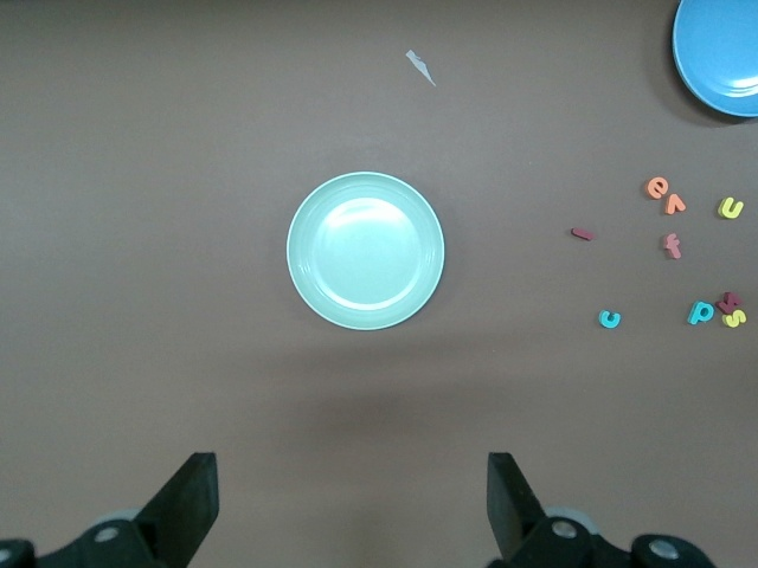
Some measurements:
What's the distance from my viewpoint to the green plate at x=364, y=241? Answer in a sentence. Relative to the camera, the green plate at x=364, y=241 sits at a depth of 59.2 cm.
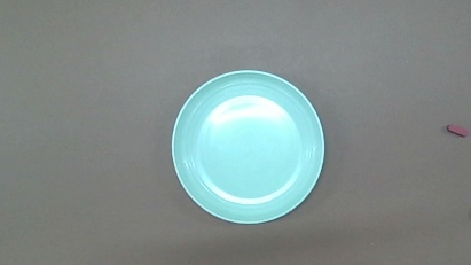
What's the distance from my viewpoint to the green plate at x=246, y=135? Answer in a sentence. Relative to the camera, the green plate at x=246, y=135 sits at a depth of 59.2 cm.
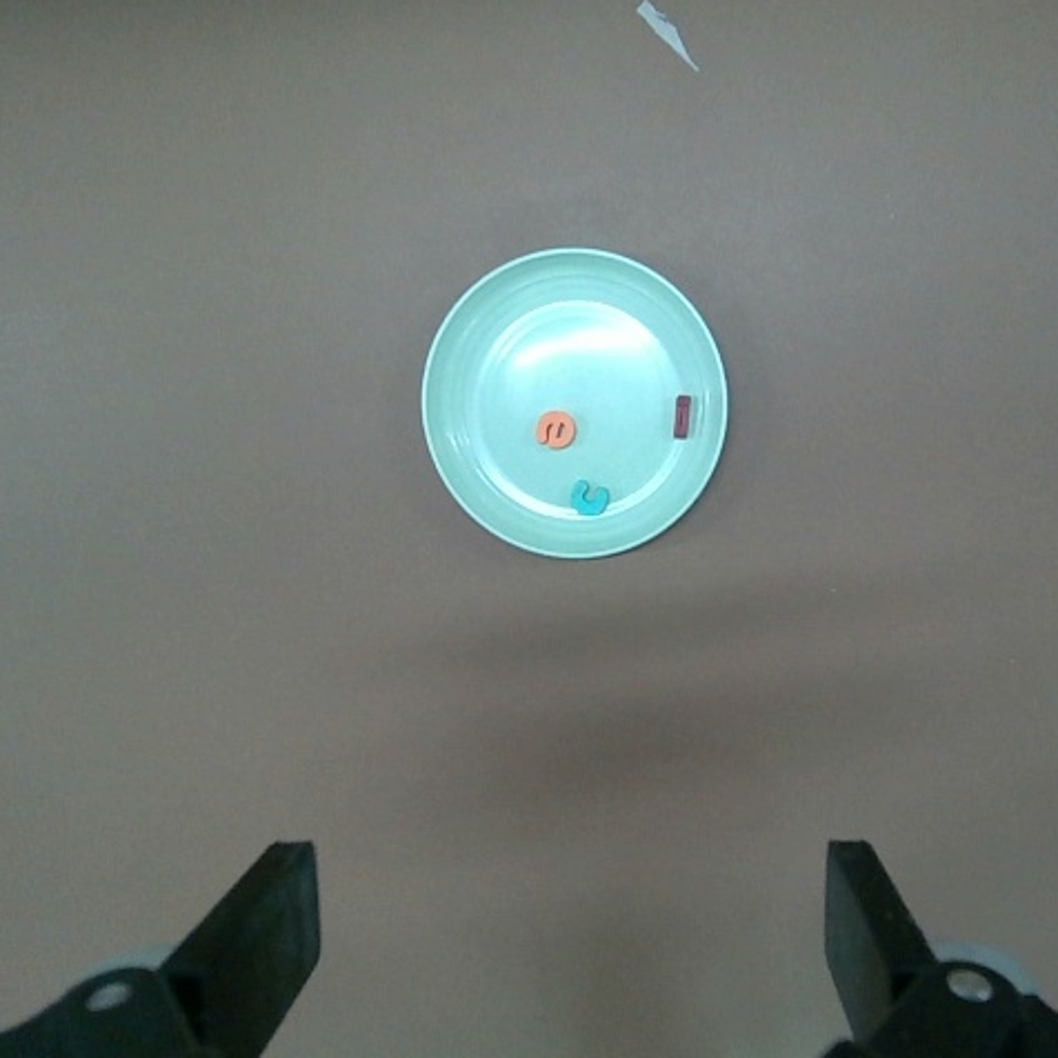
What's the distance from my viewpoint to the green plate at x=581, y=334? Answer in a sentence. Relative to the camera, the green plate at x=581, y=334 sits at a depth of 56.6 cm.
